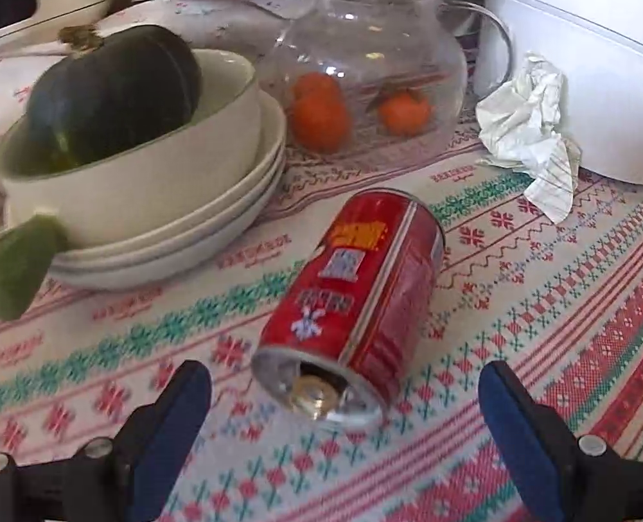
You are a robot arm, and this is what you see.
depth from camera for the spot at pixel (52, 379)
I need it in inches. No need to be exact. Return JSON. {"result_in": 6}
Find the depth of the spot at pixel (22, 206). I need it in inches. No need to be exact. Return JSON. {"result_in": 5}
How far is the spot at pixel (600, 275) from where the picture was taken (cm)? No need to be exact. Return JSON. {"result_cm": 19}
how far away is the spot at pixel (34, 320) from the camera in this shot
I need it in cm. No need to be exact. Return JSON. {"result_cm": 17}
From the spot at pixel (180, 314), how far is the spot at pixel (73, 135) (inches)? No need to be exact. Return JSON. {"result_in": 4}
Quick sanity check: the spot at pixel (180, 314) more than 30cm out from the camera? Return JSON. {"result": false}
